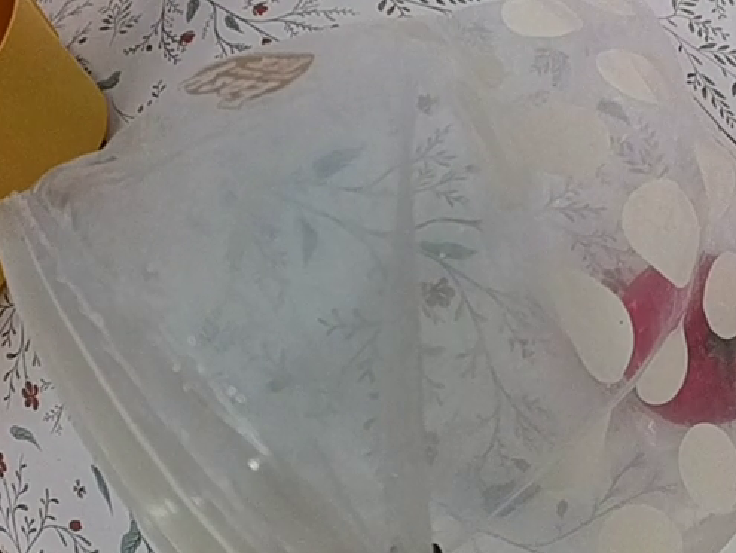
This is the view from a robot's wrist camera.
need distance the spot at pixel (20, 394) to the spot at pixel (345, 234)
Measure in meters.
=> About 0.241 meters.
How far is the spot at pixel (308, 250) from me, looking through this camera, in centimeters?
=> About 25.5 centimeters.
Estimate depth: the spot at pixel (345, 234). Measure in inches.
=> About 10.1 inches.
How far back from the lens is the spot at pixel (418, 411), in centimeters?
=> About 23.4 centimeters.
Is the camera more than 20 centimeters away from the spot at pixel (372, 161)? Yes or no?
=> Yes.
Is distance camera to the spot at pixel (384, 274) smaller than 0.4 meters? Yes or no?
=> Yes.
